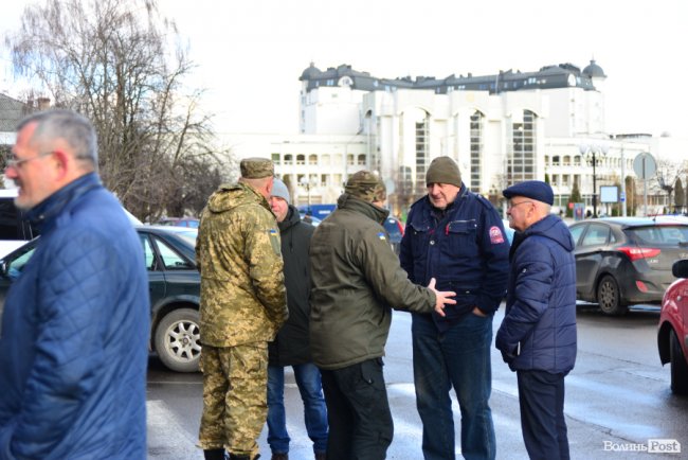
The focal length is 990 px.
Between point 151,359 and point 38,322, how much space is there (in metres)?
8.86

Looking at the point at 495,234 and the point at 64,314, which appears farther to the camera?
the point at 495,234

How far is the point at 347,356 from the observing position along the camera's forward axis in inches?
219

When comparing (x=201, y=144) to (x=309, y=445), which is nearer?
(x=309, y=445)

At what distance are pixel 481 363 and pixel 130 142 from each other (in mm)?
30647

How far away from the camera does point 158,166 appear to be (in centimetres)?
3606

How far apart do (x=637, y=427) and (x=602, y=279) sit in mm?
8818

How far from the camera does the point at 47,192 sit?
3.29m

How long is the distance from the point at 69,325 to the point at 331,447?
3.09 metres

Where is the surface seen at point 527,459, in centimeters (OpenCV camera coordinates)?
(129, 161, 692)

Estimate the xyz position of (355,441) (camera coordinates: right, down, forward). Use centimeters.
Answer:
(6, 121, 564)

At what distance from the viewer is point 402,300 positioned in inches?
219

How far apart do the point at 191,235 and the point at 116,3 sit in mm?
24010

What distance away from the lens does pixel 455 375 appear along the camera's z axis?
6215 mm

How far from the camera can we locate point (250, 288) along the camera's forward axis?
596 centimetres

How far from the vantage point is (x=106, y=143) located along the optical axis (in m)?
32.8

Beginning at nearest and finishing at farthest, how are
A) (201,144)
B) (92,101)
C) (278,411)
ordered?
(278,411) < (92,101) < (201,144)

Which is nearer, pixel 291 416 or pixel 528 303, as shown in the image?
pixel 528 303

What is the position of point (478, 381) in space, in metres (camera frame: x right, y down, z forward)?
(0.84, 0.94, 6.17)

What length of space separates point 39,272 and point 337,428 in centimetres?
302

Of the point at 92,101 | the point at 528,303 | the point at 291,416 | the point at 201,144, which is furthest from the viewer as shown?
the point at 201,144

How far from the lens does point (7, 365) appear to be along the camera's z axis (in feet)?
10.7

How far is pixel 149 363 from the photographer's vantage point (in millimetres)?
11578
